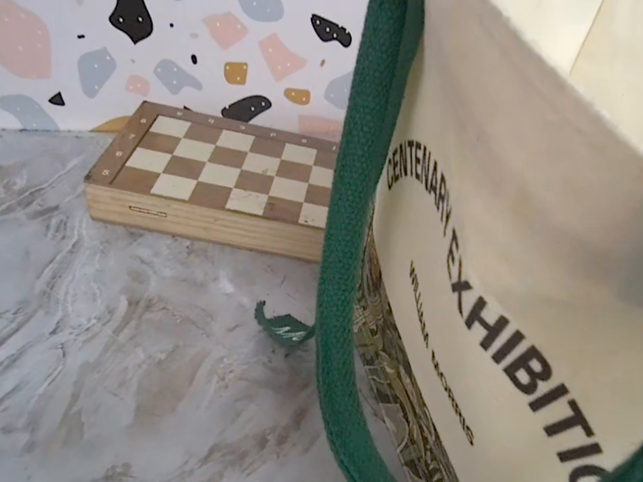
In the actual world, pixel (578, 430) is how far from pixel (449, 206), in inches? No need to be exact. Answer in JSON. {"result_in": 3}
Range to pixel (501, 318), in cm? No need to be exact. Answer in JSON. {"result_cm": 15}
